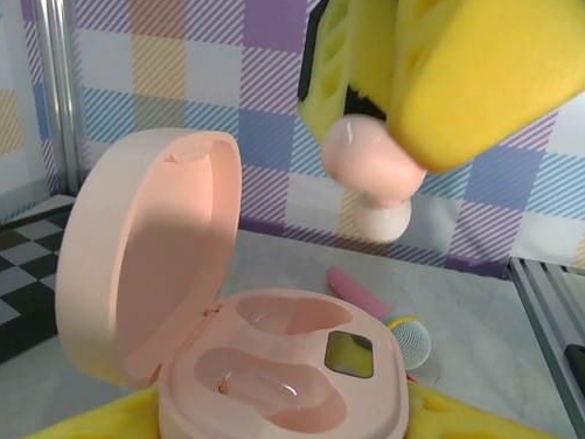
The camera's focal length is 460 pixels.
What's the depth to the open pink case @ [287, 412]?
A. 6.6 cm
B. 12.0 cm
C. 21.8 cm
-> A
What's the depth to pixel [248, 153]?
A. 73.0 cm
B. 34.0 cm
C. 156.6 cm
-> A
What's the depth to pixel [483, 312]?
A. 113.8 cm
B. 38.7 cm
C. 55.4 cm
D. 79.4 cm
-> C
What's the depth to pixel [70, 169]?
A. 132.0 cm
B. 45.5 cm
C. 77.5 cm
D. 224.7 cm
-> C
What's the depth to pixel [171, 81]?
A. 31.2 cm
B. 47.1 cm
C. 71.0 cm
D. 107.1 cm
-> C
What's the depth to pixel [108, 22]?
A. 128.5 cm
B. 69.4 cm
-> B
